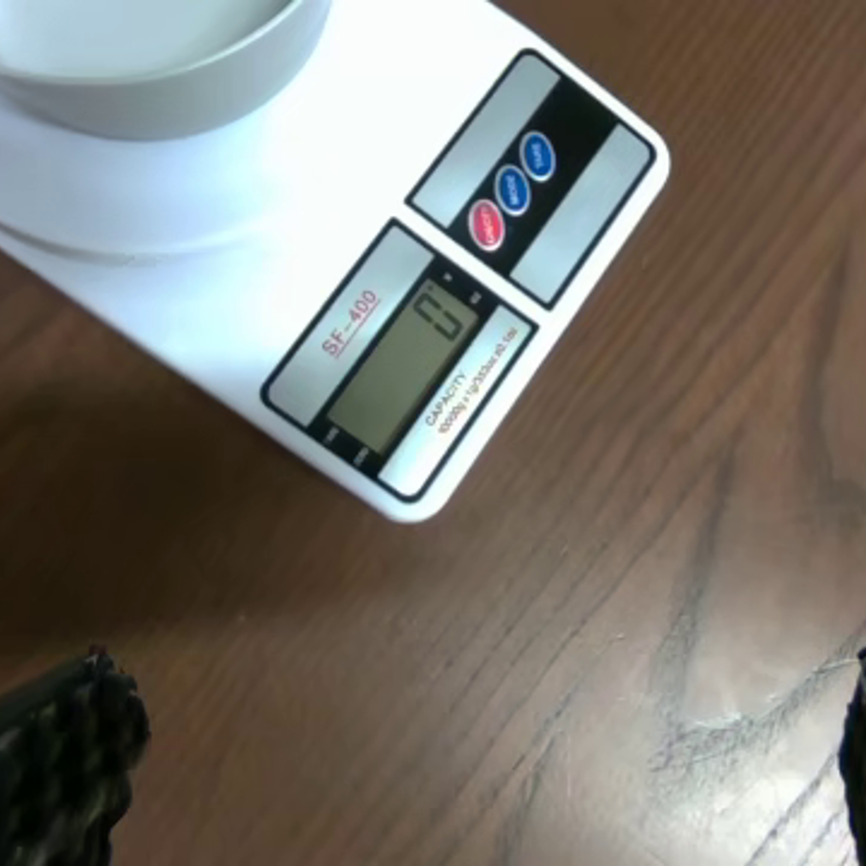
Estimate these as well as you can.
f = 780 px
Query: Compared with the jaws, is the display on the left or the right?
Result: left
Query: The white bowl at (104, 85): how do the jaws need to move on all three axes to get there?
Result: left 86 mm, up 66 mm, forward 116 mm
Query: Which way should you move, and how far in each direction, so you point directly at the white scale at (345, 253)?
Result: left 45 mm, up 18 mm
